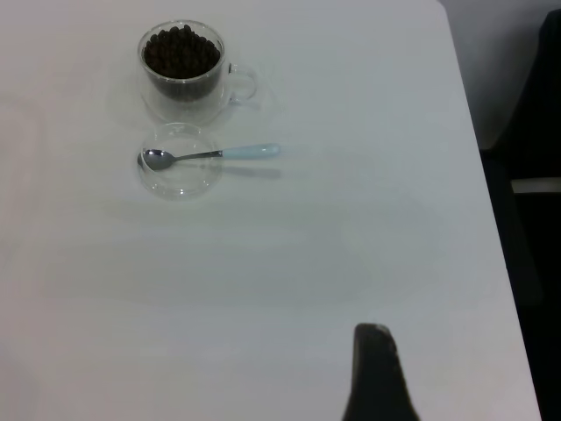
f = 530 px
the point at 521,404 observed depth ... 456 mm.
the point at 400,257 depth value ... 518 mm.
the point at 252,256 z distance from camera ... 509 mm.
